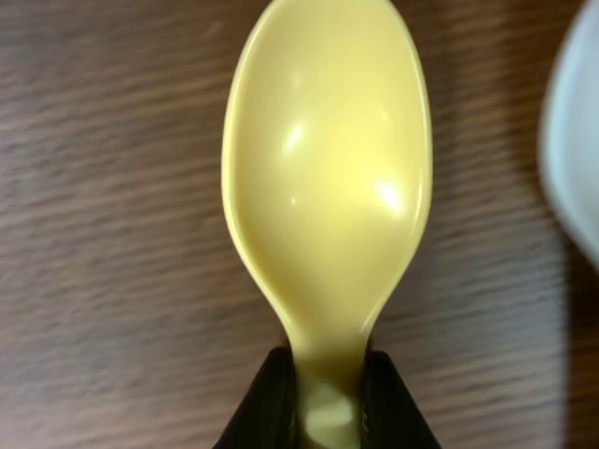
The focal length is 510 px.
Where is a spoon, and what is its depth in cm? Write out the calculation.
Location: (326, 164)
Edges: (226, 221), (425, 221)
Span in pixels = 425 − 226 = 199 px
Actual span ≈ 3.3 cm
Distance = focal length × actual span ÷ span in pixels = 510 × 3.3 ÷ 199 = 8.5 cm
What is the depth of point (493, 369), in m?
0.101
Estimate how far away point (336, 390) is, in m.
0.087
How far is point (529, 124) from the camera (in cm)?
8.9
